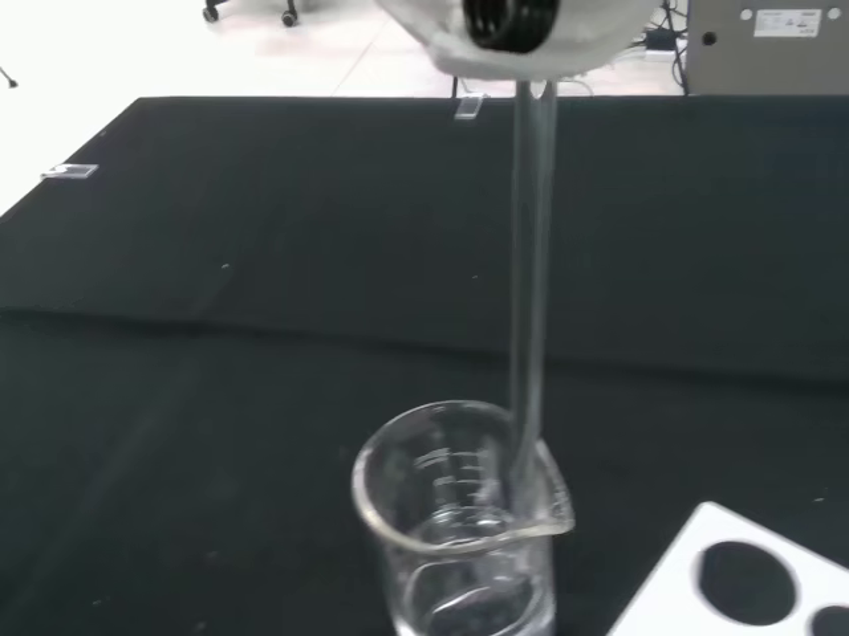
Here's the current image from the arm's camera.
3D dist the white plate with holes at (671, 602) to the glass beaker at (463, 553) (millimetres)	64
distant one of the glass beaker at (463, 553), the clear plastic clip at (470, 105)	clear plastic clip
